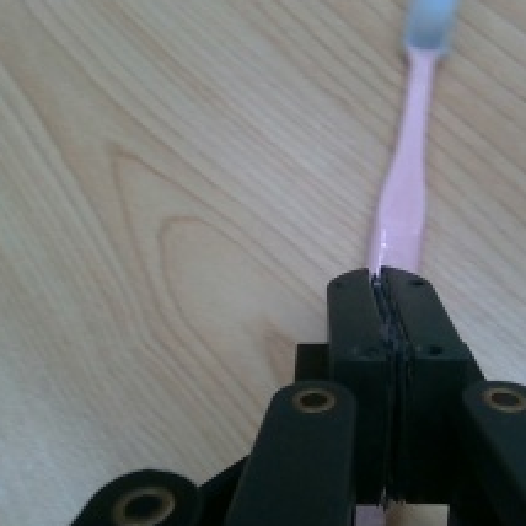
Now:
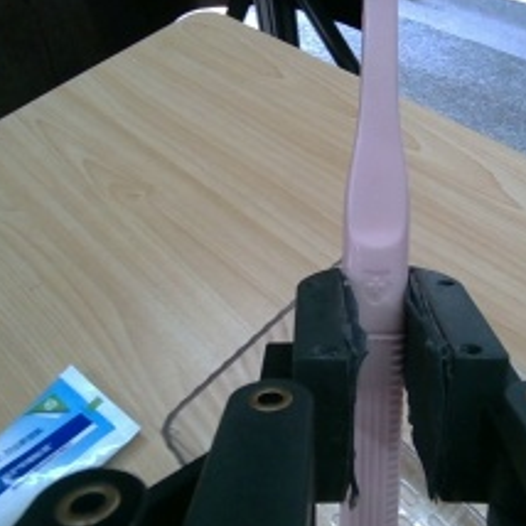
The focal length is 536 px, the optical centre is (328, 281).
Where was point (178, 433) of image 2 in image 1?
out of view
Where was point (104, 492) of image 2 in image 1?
on the gripper
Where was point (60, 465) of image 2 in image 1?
out of view
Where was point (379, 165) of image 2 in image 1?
moved
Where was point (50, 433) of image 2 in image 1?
out of view
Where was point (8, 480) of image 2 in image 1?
out of view
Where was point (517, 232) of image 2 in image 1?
out of view
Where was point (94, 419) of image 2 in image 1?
out of view
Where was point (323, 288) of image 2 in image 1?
on the gripper
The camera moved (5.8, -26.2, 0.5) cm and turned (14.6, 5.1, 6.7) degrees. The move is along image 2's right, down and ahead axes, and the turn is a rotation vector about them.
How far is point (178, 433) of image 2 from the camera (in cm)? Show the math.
Same point in image 1: out of view, so can't triangulate
Depth ≈ 27.4 cm
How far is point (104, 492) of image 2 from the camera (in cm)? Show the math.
Same point in image 1: it moves with the camera, so can't triangulate
Depth ≈ 5.9 cm
